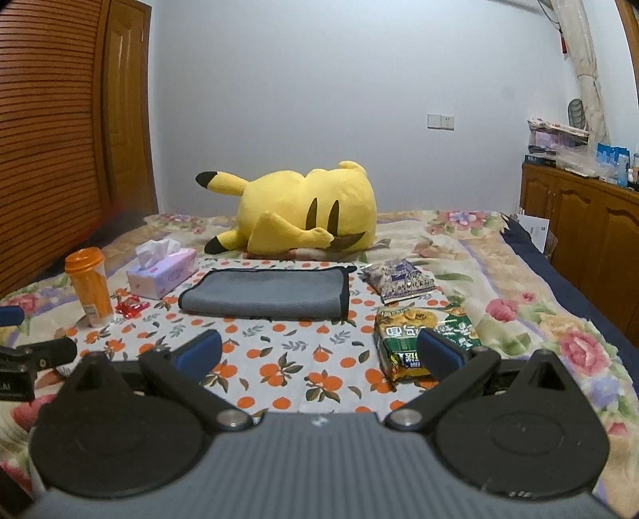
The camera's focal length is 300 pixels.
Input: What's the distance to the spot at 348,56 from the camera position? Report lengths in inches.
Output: Around 57.9 inches.
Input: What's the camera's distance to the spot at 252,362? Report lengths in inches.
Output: Around 14.9 inches.
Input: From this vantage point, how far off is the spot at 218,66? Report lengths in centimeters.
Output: Around 156.4 centimeters.
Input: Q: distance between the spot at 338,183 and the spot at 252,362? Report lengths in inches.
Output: Around 20.4 inches.
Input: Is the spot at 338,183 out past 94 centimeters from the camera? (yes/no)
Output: No.
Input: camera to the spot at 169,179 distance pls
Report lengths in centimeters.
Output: Around 191.6 centimeters.
